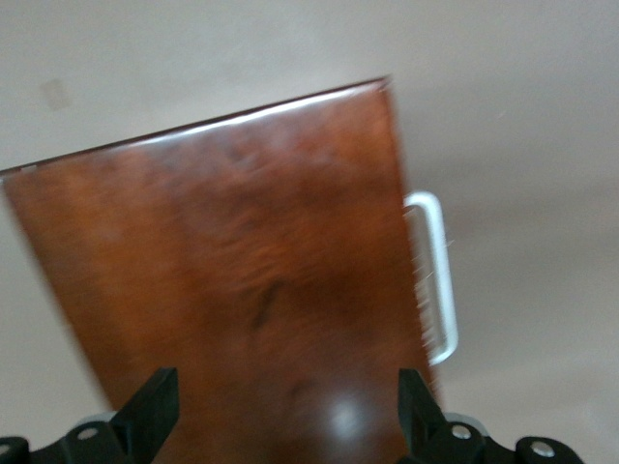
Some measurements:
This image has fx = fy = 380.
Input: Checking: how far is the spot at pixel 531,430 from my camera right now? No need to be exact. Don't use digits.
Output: Fifty-eight centimetres.
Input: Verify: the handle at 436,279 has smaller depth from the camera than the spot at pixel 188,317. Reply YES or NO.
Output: NO.
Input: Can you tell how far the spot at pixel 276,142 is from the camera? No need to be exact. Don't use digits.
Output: Twenty-three centimetres.
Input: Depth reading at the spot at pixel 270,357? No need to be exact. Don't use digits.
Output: Twenty-eight centimetres.
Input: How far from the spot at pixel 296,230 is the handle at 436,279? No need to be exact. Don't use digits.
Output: Thirty-one centimetres.
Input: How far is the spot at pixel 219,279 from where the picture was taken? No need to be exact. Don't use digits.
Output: Twenty-six centimetres.
